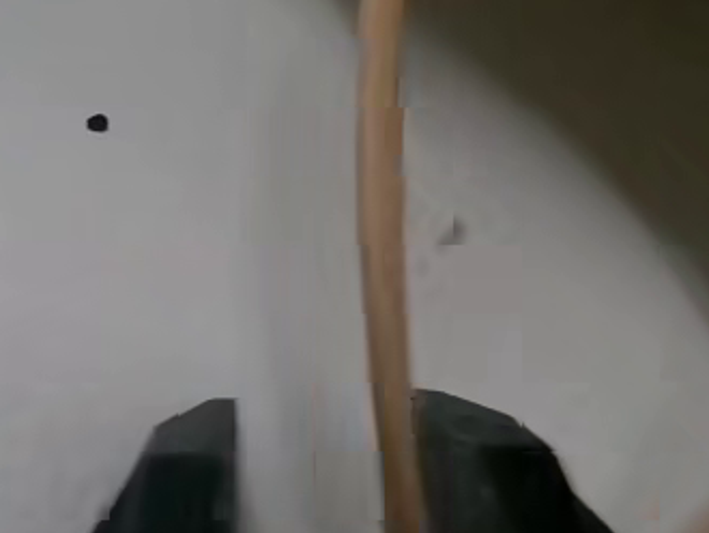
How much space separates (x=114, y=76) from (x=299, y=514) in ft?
0.224

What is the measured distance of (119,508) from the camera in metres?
0.070

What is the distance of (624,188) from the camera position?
0.141 m

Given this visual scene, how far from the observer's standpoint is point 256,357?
4.21 inches

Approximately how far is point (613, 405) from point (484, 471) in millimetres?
50

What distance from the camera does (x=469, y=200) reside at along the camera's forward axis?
12.6 cm

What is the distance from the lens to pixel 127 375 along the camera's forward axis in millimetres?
102

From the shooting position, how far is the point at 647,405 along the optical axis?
121 millimetres

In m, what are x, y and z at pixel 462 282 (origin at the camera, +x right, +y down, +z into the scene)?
(0.014, 0.002, 0.119)

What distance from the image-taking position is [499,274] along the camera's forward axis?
12.2 centimetres

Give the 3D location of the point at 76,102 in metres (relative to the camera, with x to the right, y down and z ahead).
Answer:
(-0.039, -0.023, 0.118)

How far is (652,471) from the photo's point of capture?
11.4cm

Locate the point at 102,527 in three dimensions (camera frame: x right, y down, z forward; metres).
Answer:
(-0.022, 0.023, 0.070)

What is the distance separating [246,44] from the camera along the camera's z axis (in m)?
0.129
